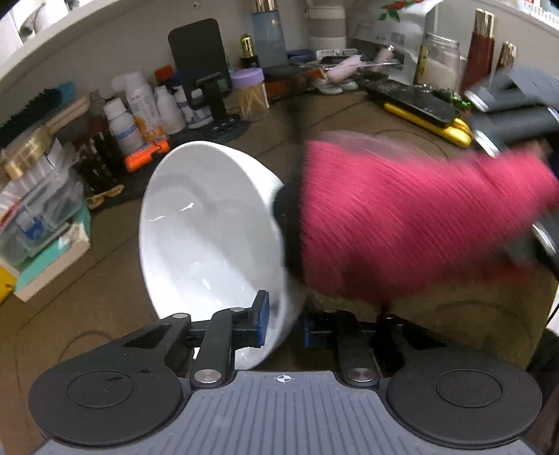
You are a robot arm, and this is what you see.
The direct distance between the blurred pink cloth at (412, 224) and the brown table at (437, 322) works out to 5.3 in.
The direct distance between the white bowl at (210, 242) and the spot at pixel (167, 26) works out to 15.6 in.
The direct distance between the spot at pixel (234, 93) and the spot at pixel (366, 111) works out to 7.5 in.
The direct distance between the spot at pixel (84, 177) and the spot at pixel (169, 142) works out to 5.3 in.
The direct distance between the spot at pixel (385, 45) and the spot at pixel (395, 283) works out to 20.5 in.
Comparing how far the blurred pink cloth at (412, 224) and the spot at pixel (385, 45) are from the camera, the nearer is the blurred pink cloth at (412, 224).
